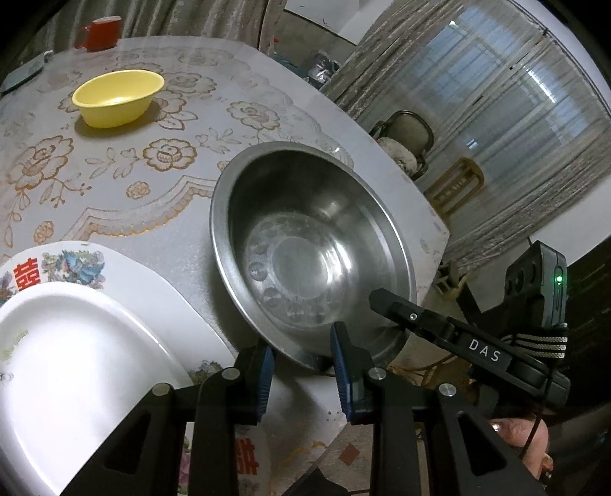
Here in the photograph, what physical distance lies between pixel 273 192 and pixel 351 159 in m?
0.244

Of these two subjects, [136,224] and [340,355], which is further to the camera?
[136,224]

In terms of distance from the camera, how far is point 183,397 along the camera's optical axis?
6.6 centimetres

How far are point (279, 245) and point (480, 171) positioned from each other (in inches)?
89.52

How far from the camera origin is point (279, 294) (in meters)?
0.176

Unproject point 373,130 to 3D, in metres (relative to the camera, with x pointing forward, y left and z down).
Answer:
(1.614, -0.569, -1.095)

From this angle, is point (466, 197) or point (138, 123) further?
point (466, 197)

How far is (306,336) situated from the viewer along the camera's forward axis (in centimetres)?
16.2

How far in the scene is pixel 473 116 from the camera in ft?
4.595

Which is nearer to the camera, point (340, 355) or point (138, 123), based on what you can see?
point (340, 355)

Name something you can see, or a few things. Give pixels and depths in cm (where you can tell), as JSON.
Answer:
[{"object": "white plate", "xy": [76, 366]}, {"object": "yellow bowl", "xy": [116, 97]}, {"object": "red mug", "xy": [99, 34]}, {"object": "flowered plate", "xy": [72, 267]}, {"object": "steel bowl", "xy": [305, 244], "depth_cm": 20.4}]

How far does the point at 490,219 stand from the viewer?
5.388 feet

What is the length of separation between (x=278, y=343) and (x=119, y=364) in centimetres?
8.8

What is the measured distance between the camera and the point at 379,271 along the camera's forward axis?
20.4cm

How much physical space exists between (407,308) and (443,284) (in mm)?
2201

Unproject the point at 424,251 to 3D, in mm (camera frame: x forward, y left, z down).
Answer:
(356, -203, -24)

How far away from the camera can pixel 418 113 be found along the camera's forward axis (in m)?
1.720

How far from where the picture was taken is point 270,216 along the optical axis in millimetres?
191
